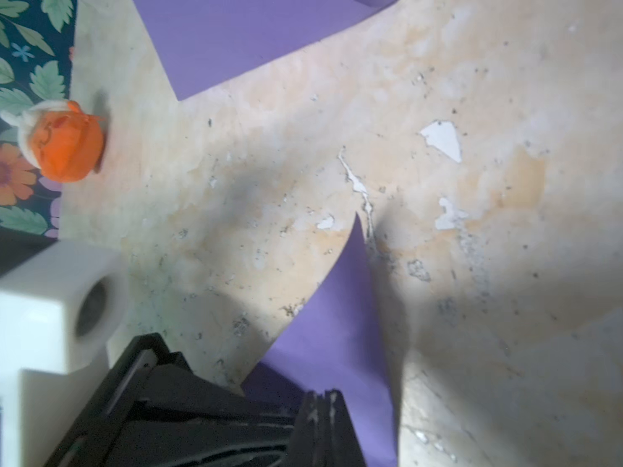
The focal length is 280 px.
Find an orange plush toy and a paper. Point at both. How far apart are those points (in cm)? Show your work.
Orange plush toy: pixel (60, 137), depth: about 33.1 cm
Paper: pixel (326, 353), depth: about 12.4 cm
Difference across the image: about 34.6 cm
Depth difference = 33.1 - 12.4 = 20.7 cm
Distance = sqrt(difference across the image^2 + depth difference^2) = sqrt(34.6^2 + 20.7^2) = 40.3 cm
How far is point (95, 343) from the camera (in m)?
0.094
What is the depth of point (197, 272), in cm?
21.8
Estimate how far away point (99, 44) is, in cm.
42.0
